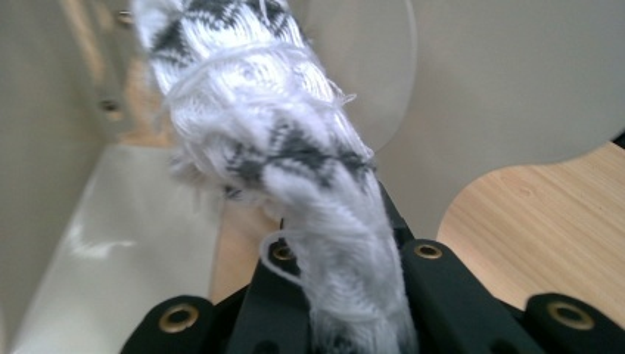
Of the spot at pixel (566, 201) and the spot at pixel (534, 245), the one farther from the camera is the spot at pixel (566, 201).
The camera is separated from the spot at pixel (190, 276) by 7.1 in.
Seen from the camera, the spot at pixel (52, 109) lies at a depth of 7.0 in.
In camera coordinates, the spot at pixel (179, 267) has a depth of 7.2 in.
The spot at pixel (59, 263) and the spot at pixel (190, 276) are 2.7 in apart.
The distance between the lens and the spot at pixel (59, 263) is 6.7 in.
